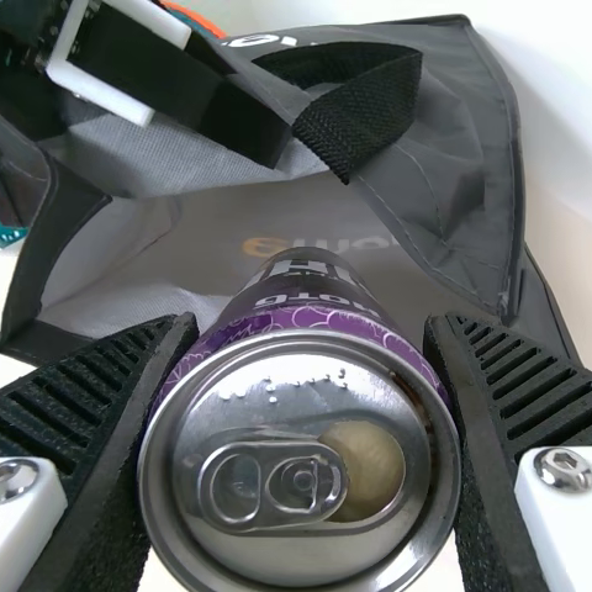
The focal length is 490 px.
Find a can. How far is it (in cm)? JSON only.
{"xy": [297, 463], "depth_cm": 7.8}
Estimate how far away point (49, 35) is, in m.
0.15
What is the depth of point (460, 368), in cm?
9.4
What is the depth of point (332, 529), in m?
0.08
